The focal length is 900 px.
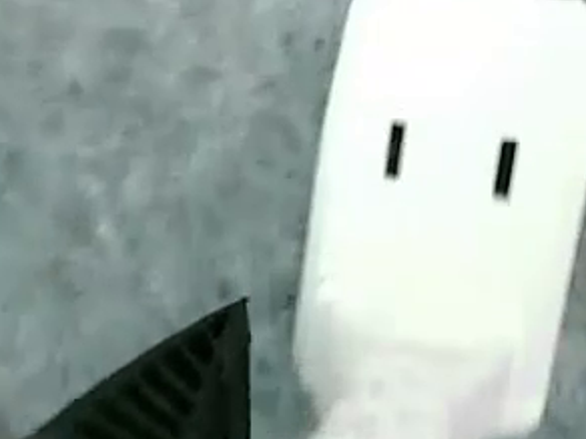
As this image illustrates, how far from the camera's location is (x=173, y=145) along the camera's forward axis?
0.13 m

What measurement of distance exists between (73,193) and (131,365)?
0.107ft

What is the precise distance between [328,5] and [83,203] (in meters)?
0.05

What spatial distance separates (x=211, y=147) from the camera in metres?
0.12

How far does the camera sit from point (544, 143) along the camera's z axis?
9.7cm

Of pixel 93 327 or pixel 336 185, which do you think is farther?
pixel 93 327

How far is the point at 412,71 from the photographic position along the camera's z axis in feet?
0.33

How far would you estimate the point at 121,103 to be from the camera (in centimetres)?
12.5

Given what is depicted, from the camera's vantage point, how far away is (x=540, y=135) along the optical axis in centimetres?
9.7

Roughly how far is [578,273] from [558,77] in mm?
33

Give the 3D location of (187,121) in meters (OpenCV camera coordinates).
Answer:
(-0.014, -0.014, 0.124)

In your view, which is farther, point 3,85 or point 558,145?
point 3,85

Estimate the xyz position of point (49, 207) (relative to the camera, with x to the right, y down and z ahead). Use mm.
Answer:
(-36, -2, 133)

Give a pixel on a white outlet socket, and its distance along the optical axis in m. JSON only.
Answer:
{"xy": [450, 197], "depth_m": 0.100}

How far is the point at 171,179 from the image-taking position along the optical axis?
12.7 centimetres

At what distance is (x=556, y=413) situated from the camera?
0.416 feet
